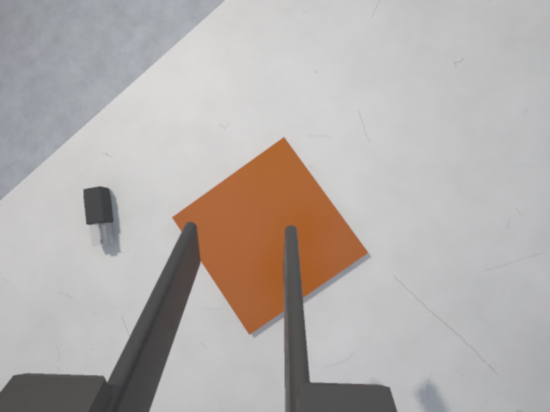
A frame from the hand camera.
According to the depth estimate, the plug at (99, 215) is 21.1 centimeters from the camera.
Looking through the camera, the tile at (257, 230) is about 20.8 centimeters away.
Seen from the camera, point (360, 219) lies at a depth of 20.7 centimeters.
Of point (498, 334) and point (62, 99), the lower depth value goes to point (498, 334).
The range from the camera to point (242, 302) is 20.6 centimeters.
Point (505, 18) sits 20.7 centimeters from the camera.
